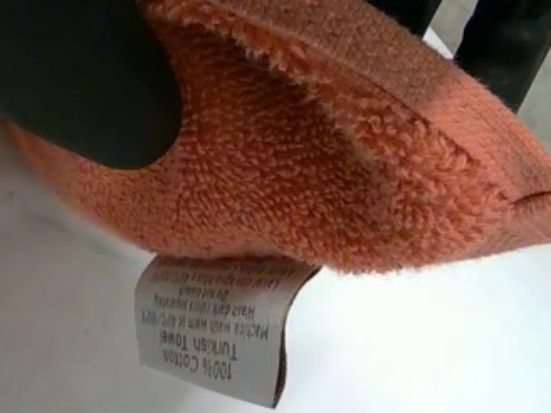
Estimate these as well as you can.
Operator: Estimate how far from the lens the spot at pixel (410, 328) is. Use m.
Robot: About 0.332 m.
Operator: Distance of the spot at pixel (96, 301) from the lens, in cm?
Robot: Close to 21.3 cm.
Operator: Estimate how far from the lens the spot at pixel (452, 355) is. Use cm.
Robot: It's roughly 34.3 cm from the lens.
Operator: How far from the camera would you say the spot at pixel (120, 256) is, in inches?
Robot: Estimated at 9.0 in.
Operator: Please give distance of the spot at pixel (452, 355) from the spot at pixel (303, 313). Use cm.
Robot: Just about 10.3 cm.
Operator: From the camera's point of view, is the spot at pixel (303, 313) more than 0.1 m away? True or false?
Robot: true
